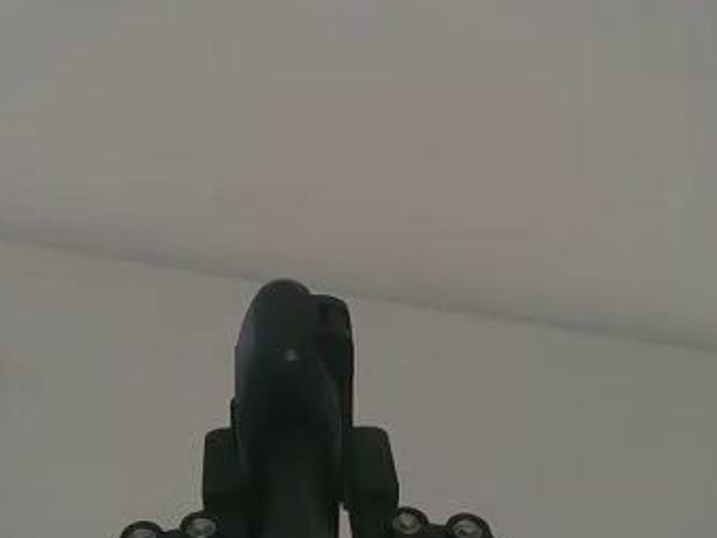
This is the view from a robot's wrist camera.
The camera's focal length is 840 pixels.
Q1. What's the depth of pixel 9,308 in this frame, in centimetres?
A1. Pixel 9,308 has a depth from the camera of 56.7 centimetres.

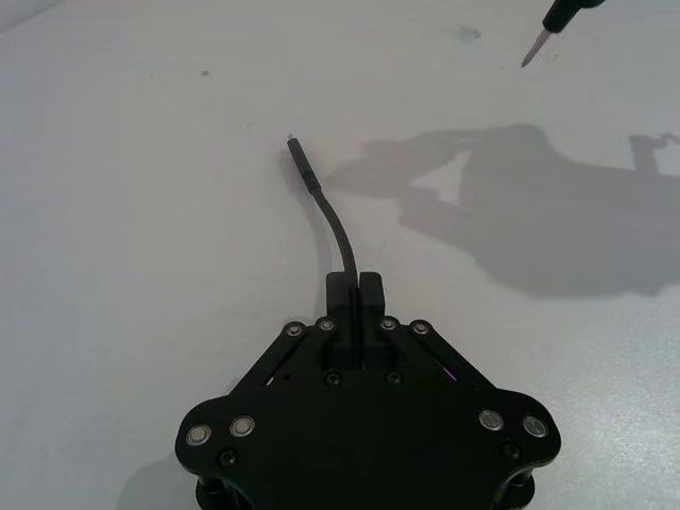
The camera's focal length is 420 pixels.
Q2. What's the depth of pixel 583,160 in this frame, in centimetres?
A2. Pixel 583,160 has a depth from the camera of 24.1 centimetres.

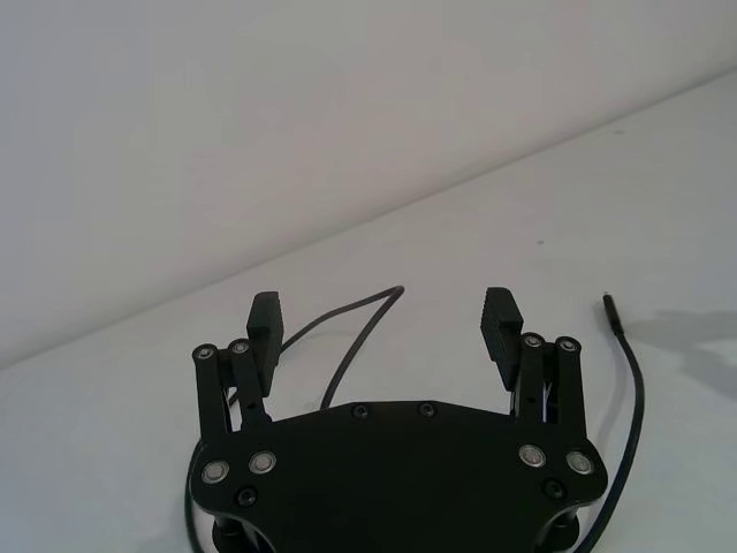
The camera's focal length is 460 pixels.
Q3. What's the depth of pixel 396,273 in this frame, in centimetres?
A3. Pixel 396,273 has a depth from the camera of 48.2 centimetres.

